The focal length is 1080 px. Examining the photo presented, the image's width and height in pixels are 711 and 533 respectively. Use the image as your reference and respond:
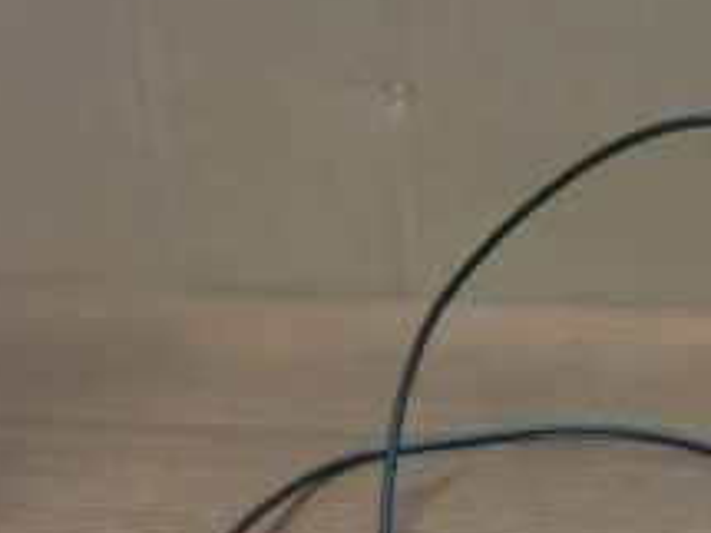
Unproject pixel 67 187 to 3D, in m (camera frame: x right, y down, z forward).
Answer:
(-0.164, -0.045, 0.696)

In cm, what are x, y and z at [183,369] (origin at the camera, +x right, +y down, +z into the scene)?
(-8.5, 5.4, 59.0)

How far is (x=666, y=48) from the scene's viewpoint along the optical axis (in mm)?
555

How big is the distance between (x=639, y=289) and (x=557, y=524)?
0.22 metres

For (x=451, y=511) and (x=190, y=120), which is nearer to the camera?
(x=451, y=511)

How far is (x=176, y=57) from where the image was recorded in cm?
64.4

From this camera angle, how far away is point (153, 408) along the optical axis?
21.75 inches

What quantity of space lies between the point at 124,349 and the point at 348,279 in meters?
0.13

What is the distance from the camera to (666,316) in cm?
59.7

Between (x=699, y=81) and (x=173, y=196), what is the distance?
0.32 metres

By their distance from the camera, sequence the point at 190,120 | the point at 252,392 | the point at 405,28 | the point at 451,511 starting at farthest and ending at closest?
the point at 190,120 > the point at 405,28 > the point at 252,392 > the point at 451,511

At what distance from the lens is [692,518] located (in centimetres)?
41.3

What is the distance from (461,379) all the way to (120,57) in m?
0.27

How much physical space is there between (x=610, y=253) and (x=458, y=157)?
0.10 m

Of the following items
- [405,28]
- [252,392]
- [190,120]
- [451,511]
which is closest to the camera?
[451,511]

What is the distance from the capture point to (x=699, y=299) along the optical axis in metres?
0.60

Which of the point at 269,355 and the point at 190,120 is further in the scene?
the point at 190,120

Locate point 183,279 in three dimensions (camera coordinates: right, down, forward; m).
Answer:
(-0.100, 0.009, 0.695)

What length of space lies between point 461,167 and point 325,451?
0.646ft

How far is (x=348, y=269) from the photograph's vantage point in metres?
0.66

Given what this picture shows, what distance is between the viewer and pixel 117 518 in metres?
0.46

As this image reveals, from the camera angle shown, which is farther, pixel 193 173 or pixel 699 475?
pixel 193 173

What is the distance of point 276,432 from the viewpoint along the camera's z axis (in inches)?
20.39
